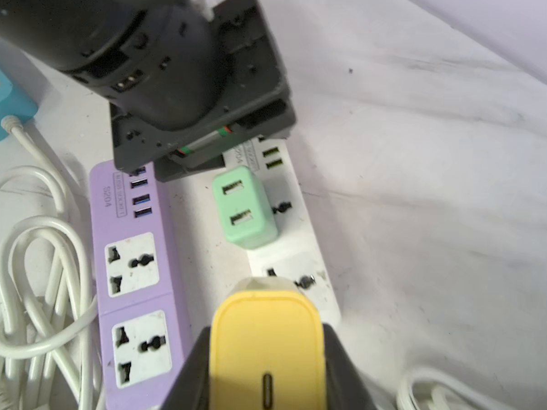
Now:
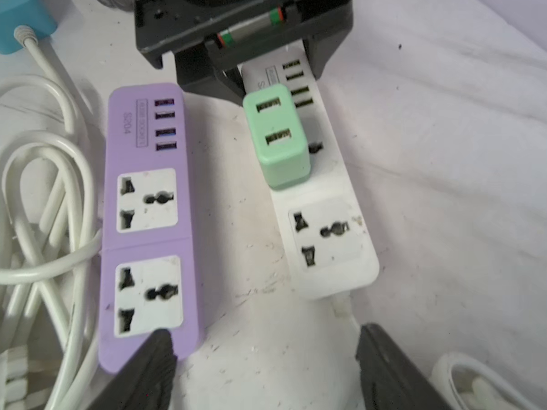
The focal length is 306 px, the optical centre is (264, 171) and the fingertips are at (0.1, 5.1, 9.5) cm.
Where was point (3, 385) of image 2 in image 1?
out of view
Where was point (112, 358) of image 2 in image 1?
[118, 406]
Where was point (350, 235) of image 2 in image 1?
[315, 288]
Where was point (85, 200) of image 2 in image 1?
[80, 271]
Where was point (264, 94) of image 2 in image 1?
[228, 177]
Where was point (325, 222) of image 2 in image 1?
[294, 276]
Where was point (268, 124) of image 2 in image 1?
[232, 205]
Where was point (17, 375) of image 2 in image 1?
out of view
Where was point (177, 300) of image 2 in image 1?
[166, 349]
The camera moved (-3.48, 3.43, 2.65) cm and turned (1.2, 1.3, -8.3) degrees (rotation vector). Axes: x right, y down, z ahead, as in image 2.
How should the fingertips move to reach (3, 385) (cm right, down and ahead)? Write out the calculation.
In image 1: out of view, so can't triangulate
Estimated depth: about 14.5 cm
Right of the camera: about -12.4 cm
Down from the camera: about 9.5 cm
From the fingertips = (right, down, depth) - fingertips = (-12.4, 9.5, 14.5) - (0.1, 5.1, 9.5) = (-12.5, 4.4, 5.0) cm
Between the fingers? no
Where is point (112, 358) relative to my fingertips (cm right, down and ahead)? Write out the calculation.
In image 1: (118, 406)
Lens distortion: small
Without the rotation = (118, 406) rotated by (-1.2, -1.3, 8.3) degrees = (73, 394)
Shift in x = 73 - 112 = -39 px
Pixels from centre = 73 - 264 = -191 px
Depth = (focal length * move right - pixels from centre * move ahead) / shift = (306 * (-3.48) - (-191) * 2.65) / (-39) = (-1064.88 - (-506.15)) / (-39) = -558.73 / (-39) = 14.3 cm
Right of the camera: about -7.2 cm
Down from the camera: about 8.2 cm
From the fingertips = (right, down, depth) - fingertips = (-7.2, 8.2, 14.3) - (0.1, 5.1, 9.5) = (-7.3, 3.1, 4.8) cm
Between the fingers? no
